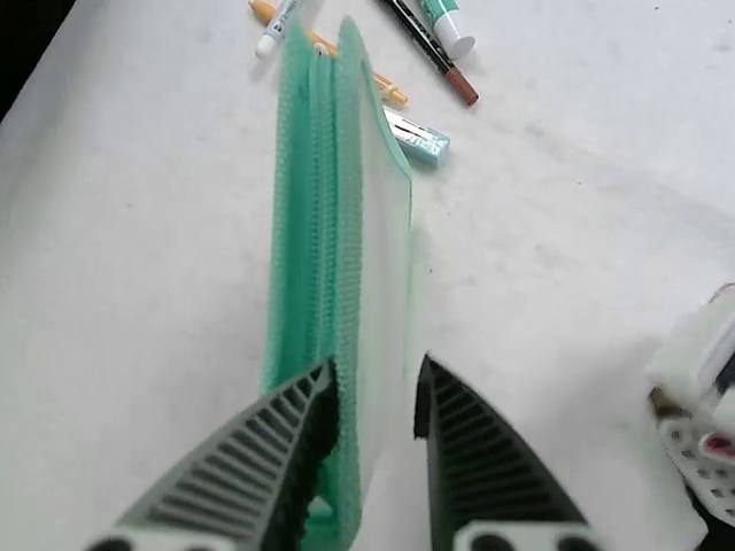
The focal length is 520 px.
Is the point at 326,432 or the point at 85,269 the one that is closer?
the point at 326,432

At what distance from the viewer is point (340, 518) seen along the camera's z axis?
0.454ft

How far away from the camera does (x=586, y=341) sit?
0.288 meters

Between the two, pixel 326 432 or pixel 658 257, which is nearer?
pixel 326 432

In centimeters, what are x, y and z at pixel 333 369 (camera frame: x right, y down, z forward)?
(-0.9, 2.3, 13.1)

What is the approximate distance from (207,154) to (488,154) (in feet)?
0.602

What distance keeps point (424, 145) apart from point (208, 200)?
0.146 meters

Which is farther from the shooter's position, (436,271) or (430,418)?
(436,271)

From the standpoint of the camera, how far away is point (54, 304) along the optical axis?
0.365m

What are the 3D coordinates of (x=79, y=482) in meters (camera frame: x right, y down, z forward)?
(-0.196, 0.138, 0.353)

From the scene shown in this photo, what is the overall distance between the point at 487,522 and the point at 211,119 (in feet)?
1.075

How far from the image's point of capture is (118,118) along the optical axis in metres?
0.364

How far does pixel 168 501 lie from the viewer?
0.277 ft

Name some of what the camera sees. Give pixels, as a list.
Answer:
- green mesh pouch (327,230)

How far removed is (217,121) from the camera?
0.346m

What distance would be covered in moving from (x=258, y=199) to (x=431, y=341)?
0.468 ft

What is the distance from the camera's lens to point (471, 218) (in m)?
0.314

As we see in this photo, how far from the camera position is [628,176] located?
0.959ft
